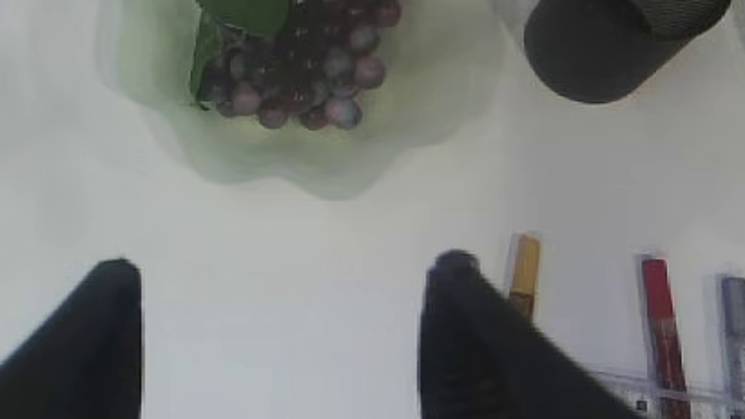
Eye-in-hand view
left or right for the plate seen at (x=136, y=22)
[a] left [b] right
a
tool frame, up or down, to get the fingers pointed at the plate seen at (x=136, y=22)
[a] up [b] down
b
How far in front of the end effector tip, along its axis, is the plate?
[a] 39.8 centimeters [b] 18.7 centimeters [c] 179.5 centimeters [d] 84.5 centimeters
a
